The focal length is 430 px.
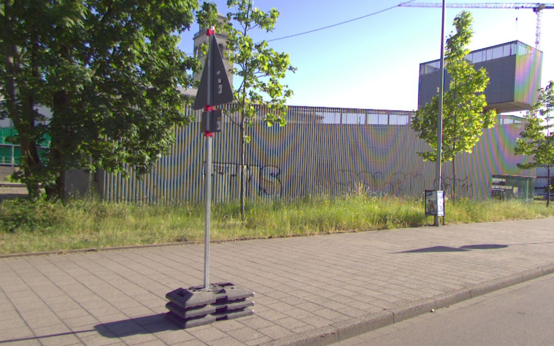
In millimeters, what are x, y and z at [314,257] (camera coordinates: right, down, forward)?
(715, 1559, 8197)

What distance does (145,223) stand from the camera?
36.5 feet

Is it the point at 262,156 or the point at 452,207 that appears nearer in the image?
the point at 452,207

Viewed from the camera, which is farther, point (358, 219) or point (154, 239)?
point (358, 219)

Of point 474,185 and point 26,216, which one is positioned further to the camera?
point 474,185

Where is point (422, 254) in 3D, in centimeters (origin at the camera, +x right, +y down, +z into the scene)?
(309, 167, 920)

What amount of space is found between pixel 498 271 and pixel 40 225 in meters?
9.75

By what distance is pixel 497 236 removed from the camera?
1287 centimetres

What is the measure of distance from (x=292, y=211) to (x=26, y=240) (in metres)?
7.80

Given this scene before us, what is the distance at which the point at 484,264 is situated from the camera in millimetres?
8278

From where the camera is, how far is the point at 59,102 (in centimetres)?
1238

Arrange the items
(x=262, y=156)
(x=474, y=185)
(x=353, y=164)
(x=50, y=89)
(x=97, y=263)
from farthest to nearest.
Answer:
(x=474, y=185), (x=353, y=164), (x=262, y=156), (x=50, y=89), (x=97, y=263)

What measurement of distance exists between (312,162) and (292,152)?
4.85 ft

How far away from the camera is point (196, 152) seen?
1951 cm

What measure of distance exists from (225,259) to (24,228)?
5.22 meters

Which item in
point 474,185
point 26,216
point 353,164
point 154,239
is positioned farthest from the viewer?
point 474,185

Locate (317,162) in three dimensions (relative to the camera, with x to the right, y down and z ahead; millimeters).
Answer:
(2224, -539, 23716)

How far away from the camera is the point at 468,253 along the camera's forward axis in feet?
31.0

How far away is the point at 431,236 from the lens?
1200 centimetres

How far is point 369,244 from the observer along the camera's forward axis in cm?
1005

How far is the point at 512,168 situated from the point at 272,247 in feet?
108

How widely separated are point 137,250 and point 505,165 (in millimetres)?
34371

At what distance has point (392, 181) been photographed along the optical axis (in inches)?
1074
